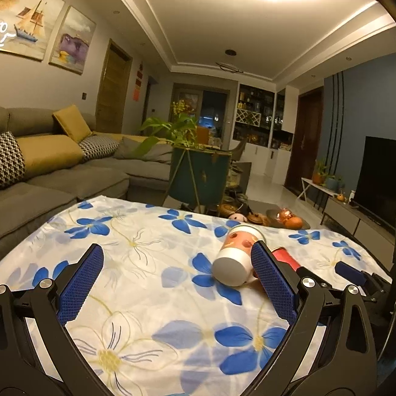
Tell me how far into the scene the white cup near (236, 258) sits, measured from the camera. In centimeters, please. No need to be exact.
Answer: That's 22 centimeters.
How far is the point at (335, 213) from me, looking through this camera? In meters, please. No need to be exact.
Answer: 1.72 meters from the camera.
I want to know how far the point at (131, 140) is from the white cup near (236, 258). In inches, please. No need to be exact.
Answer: Roughly 75 inches in a straight line.
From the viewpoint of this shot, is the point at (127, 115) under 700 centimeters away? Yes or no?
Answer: Yes
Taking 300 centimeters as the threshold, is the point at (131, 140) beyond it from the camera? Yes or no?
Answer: No
